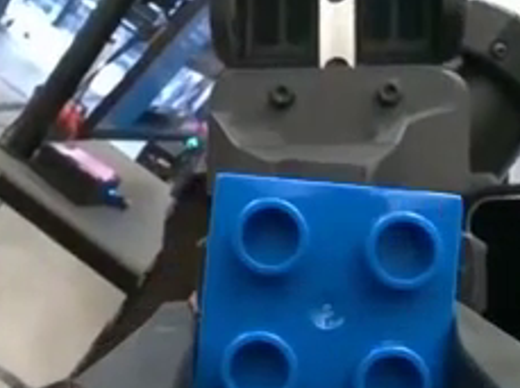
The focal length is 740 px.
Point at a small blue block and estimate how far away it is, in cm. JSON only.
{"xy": [328, 296], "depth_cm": 9.3}
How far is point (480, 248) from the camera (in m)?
0.191
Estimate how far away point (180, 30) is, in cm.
101.4
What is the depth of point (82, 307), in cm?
343.2
